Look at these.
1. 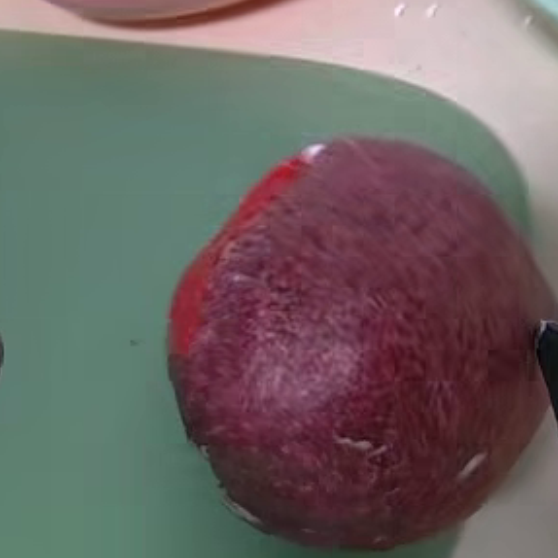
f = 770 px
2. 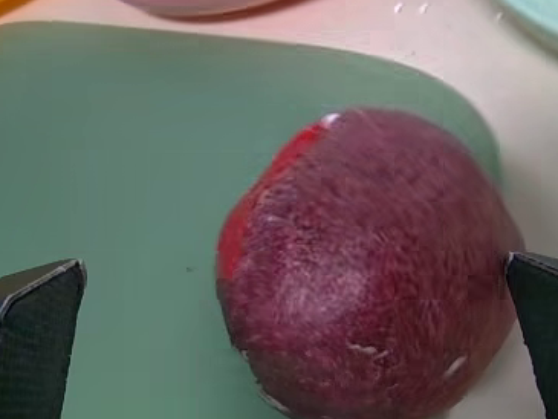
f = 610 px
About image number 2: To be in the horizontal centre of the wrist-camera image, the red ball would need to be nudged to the left.
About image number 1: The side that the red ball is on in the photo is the right.
